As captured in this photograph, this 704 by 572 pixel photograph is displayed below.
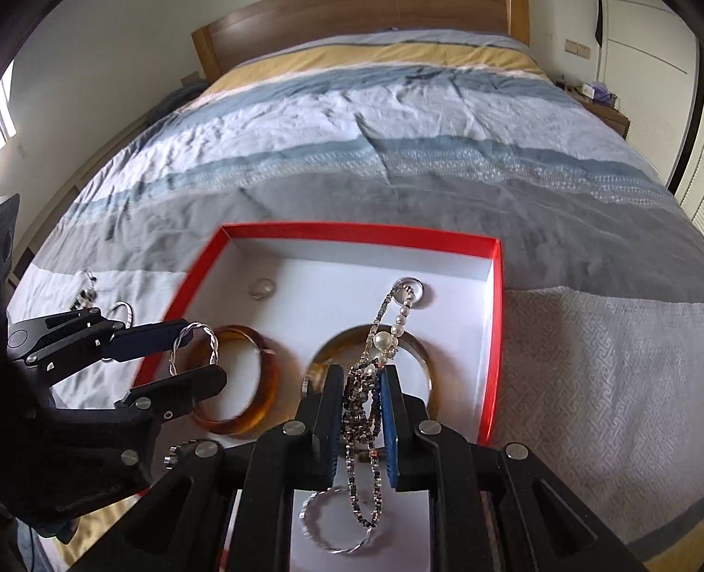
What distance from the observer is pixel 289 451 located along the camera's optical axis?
6.8 centimetres

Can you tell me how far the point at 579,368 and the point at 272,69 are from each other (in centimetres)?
135.0

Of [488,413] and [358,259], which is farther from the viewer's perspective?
[358,259]

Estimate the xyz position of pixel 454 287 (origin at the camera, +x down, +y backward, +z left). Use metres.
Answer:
(0.000, -0.174, -0.066)

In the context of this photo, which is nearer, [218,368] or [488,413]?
[488,413]

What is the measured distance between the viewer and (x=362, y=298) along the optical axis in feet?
0.611

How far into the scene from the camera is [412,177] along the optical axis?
0.914 feet

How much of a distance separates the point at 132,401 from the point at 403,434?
0.112 m

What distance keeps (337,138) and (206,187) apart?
20.6cm

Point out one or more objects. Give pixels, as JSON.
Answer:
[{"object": "pearl-and-bead chain necklace", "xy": [378, 350]}]

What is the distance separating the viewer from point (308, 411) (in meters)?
0.088

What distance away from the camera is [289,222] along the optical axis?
19.0cm

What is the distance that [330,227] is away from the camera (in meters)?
0.182

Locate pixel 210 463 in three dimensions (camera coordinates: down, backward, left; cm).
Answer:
(4.8, -6.0, 3.9)

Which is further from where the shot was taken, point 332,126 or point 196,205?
point 332,126

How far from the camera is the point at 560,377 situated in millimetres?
127

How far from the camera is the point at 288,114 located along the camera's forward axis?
52.2 cm

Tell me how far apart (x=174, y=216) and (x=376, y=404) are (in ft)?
1.201
